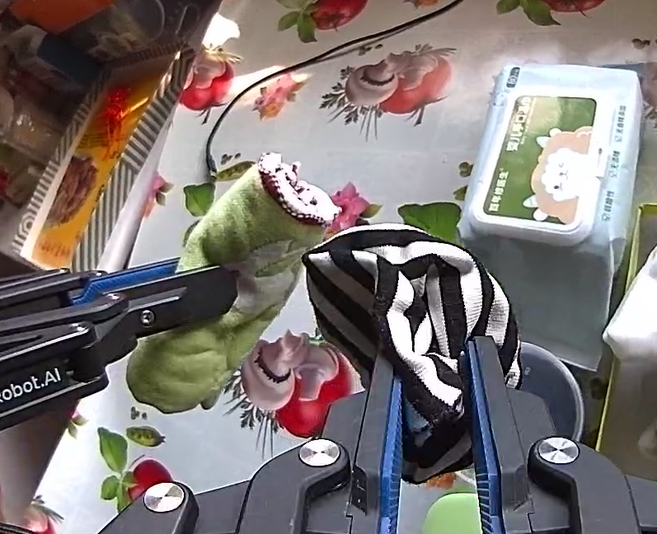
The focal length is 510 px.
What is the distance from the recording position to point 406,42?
0.42 metres

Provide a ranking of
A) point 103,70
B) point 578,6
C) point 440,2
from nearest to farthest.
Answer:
point 578,6 → point 440,2 → point 103,70

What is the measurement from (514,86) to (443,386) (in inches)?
9.03

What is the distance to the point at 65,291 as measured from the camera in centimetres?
18.6

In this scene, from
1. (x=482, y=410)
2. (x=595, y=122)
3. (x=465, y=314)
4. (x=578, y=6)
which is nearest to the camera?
(x=482, y=410)

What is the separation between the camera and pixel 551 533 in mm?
64

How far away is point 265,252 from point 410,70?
282mm

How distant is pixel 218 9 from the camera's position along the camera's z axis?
0.50 meters

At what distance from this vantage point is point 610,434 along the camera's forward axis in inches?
8.41

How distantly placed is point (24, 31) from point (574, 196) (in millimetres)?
785

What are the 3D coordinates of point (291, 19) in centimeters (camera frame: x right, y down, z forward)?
(-5.0, -27.0, 51.5)

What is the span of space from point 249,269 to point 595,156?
0.572ft

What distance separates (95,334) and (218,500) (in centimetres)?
7.6

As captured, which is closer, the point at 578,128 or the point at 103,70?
the point at 578,128

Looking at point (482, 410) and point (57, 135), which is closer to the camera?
point (482, 410)

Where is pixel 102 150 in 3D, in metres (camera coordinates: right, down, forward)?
(-0.322, -0.152, 0.649)

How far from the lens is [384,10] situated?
1.487 feet

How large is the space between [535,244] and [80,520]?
46.9cm

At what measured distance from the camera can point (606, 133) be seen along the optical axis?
226 millimetres

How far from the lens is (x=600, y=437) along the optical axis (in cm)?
20.8

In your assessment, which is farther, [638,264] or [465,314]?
[638,264]

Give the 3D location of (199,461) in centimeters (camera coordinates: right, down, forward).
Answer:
(-10.6, 15.2, 37.2)

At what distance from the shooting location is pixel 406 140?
14.69 inches
